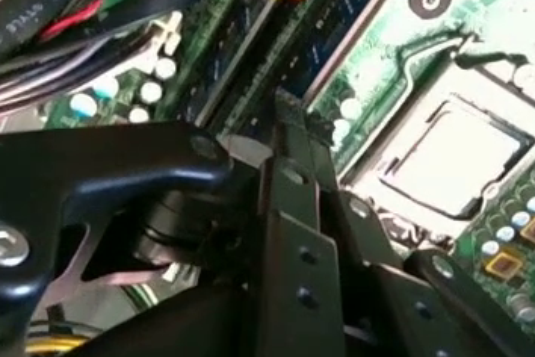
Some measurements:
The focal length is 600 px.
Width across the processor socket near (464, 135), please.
Something like 5.4cm.
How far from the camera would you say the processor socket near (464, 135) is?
I'd say 18.4cm.
